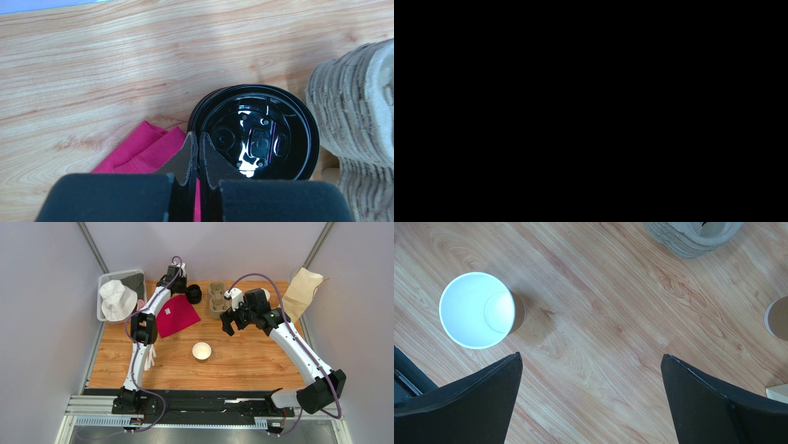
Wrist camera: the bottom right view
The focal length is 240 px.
> delta depth point <622, 321> vs point <438, 428> (inches)?
11.7 in
> How far apart, point to point, are the paper cup at <475, 310> and point <442, 238> (inches)?
5.0 in
> How far does the camera sit from the paper cup at <475, 310> (inches)?
13.6 in
